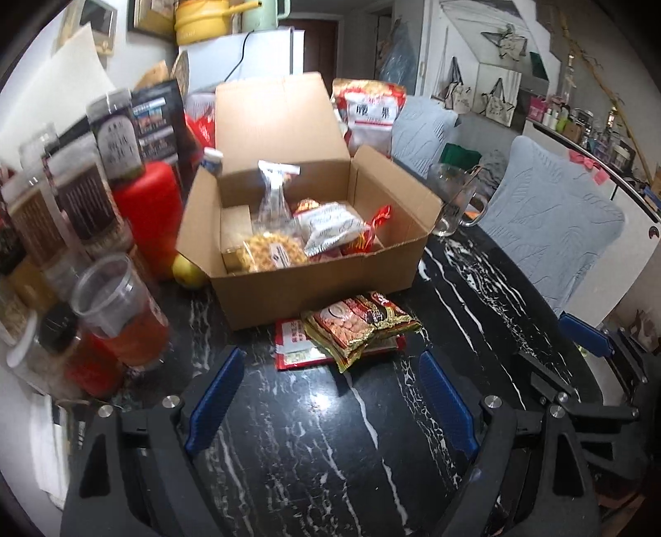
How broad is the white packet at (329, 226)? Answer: Roughly 7.3 centimetres.
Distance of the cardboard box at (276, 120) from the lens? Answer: Roughly 39.1 centimetres.
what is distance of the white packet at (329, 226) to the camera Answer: Roughly 30.6 centimetres.
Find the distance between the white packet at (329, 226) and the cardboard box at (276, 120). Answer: Roughly 26.0 centimetres.
